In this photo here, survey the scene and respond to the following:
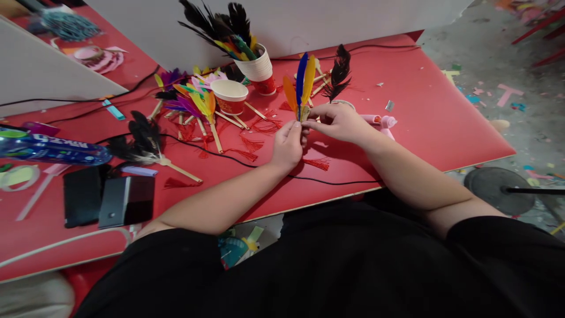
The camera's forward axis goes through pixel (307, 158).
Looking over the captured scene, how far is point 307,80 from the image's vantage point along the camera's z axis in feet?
0.760

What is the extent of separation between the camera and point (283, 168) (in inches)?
10.89

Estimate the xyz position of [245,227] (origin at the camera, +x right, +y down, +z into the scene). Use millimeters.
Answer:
(-414, 616, 960)

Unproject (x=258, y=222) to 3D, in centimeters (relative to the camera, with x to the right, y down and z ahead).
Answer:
(-33.1, 57.1, 96.2)

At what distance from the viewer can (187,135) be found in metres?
0.386

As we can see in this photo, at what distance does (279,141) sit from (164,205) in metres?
0.353

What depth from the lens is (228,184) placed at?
0.859 ft

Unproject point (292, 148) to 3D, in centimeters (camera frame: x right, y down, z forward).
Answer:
(-2.8, -2.4, 26.2)

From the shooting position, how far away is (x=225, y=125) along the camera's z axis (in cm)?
39.4

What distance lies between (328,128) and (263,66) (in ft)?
0.796

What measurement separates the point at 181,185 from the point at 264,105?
0.343m

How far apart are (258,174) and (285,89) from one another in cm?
20.2

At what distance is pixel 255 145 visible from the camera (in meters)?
0.371

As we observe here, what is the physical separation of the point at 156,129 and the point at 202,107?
0.139m

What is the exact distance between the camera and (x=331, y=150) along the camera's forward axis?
36.0 cm

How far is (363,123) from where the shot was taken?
263mm

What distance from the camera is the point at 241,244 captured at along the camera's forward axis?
2.946ft

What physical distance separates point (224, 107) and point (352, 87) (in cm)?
35.3
